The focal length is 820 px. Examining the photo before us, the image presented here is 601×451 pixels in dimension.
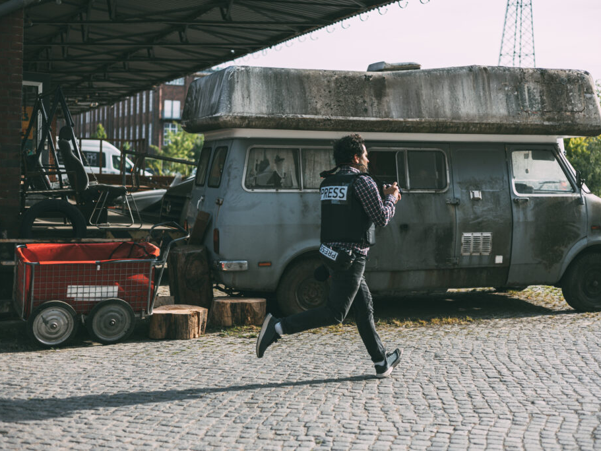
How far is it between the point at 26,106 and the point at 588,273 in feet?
44.5

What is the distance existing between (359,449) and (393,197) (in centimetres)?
221

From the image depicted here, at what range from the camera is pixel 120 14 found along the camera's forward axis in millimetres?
15291

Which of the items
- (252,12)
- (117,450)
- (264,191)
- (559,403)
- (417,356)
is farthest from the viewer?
(252,12)

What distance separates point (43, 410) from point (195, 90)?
498 centimetres

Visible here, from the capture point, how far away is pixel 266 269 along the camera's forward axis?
8.80 meters

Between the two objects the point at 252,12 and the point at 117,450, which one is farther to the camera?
the point at 252,12

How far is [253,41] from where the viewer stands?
17456 millimetres

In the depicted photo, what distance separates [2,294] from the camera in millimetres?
9658

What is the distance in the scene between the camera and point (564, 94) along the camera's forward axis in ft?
31.6

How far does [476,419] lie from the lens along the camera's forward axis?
5.43 meters

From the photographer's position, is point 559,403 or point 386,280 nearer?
point 559,403

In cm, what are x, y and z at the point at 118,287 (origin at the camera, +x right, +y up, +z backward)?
(-174, -59, -788)

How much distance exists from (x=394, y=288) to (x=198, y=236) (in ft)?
7.45

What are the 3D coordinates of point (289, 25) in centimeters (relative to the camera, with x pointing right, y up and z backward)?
(-20, 363, -1496)

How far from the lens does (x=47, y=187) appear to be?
40.9 feet

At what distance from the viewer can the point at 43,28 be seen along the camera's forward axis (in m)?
17.4

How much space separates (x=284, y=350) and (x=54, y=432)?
9.57 ft

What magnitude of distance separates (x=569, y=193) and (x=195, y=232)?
14.6ft

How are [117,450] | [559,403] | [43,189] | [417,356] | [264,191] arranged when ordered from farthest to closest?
[43,189] > [264,191] > [417,356] > [559,403] > [117,450]

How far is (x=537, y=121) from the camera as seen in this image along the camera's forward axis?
31.3ft

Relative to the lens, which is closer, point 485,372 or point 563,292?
point 485,372

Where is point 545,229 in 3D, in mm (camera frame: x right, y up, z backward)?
(2900, -47, -9734)
